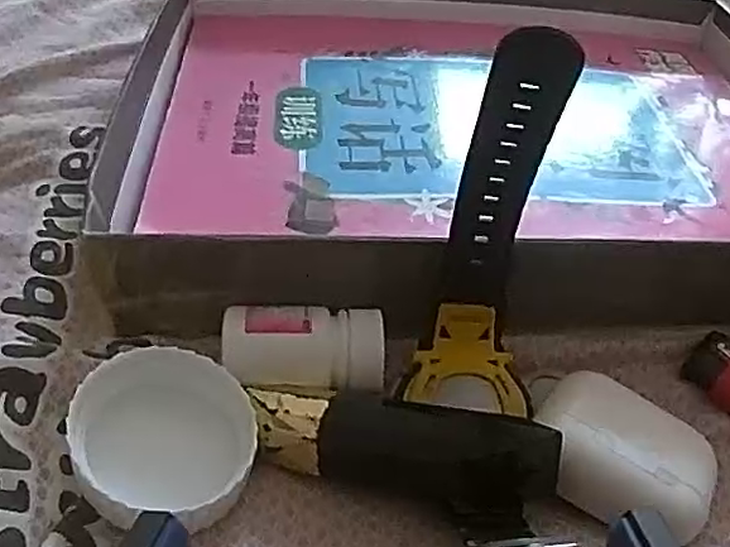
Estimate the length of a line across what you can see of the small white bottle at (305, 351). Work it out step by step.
True size ≈ 4.7 cm
Edge pixels: (221, 350), (385, 353)
Size in the image = sqrt((385 - 221)^2 + (353 - 350)^2) = 164 px
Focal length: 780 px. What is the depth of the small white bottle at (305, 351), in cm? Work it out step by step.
Distance from the camera = focal length * true size / size in the image = 780 * 4.7 / 164 = 22.4 cm
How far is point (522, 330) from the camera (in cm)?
24.8
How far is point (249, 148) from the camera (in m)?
0.296
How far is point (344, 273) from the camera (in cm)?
22.3
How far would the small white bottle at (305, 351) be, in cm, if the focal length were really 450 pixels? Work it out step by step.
Distance from the camera = focal length * true size / size in the image = 450 * 4.7 / 164 = 12.9 cm
